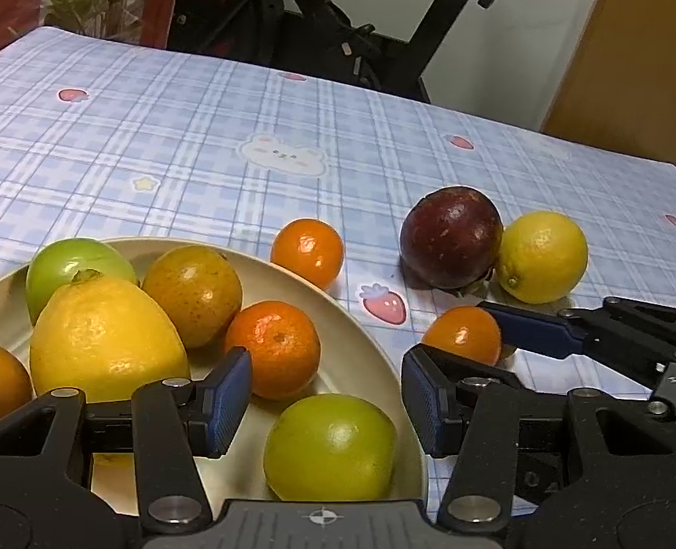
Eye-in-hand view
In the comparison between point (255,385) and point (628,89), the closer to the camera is point (255,385).
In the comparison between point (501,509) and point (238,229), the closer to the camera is point (501,509).
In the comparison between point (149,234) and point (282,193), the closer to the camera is point (149,234).
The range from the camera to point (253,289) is 0.230 m.
